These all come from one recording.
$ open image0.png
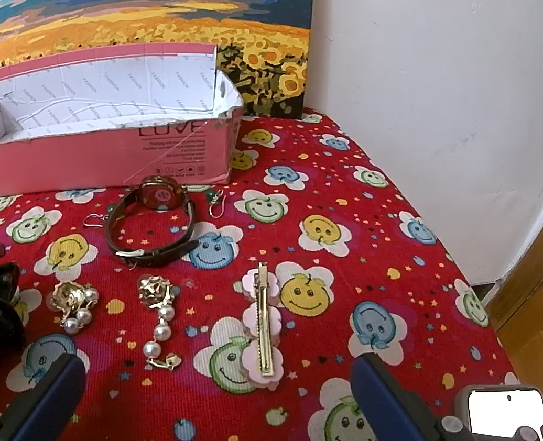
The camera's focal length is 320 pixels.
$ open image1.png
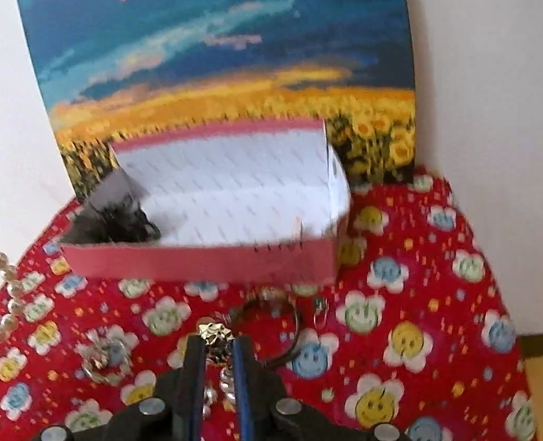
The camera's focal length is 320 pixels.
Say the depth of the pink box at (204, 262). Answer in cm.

25.5

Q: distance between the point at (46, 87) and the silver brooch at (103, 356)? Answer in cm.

38.2

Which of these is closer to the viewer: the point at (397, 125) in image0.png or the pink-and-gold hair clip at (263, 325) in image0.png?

pink-and-gold hair clip at (263, 325) in image0.png

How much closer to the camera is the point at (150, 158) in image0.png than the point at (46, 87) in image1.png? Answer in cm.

14.3

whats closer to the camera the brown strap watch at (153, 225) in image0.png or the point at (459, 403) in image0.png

point at (459, 403) in image0.png

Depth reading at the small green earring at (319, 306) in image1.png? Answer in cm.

24.4

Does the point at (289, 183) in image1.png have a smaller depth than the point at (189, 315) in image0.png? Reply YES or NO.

NO.

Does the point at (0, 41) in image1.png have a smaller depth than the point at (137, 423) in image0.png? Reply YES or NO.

NO.

